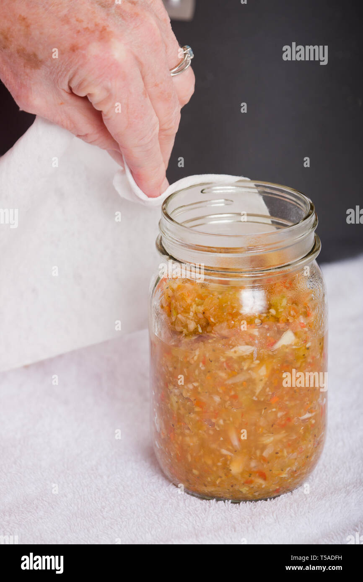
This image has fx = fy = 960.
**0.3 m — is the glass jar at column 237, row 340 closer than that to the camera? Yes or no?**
no

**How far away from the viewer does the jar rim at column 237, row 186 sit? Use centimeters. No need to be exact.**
about 46 cm

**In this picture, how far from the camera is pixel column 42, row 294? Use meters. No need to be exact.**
about 0.51 m

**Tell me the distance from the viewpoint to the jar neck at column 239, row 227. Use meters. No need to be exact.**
about 0.47 m

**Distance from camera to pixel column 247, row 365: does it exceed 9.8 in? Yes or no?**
yes

